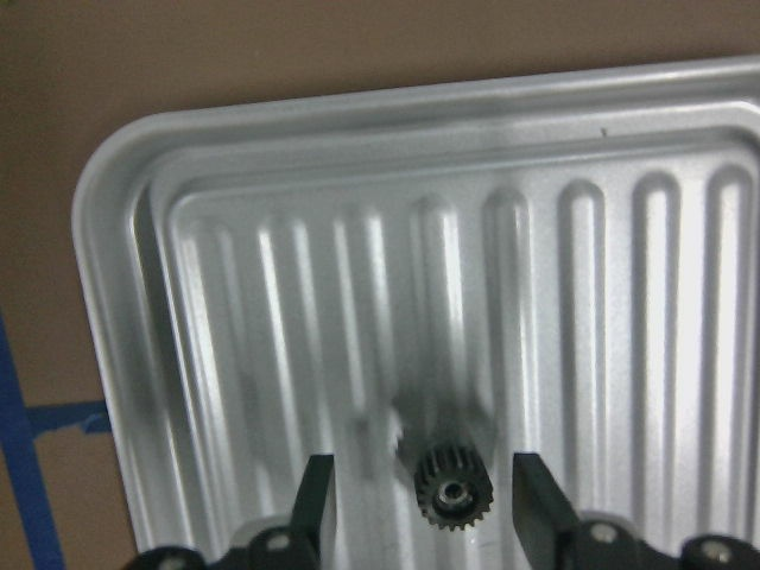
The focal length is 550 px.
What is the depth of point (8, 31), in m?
0.14
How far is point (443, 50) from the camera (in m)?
0.14
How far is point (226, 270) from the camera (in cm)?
15.2
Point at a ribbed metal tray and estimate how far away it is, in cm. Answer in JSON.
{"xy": [526, 249], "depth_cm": 15.3}
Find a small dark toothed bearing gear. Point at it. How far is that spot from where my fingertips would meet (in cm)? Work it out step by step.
Where the fingertips would meet: pixel (423, 483), depth ≈ 16.0 cm
Small dark toothed bearing gear: pixel (453, 483), depth ≈ 15.7 cm
Forward = object depth − fingertip depth = 15.7 − 16.0 = -0.3 cm
Right of the fingertips ≈ 0.8 cm
Down from the fingertips ≈ -0.1 cm
Straight-line distance = √(forward² + right² + down²) = √((-0.3)² + 0.8² + (-0.1)²) = 0.9 cm
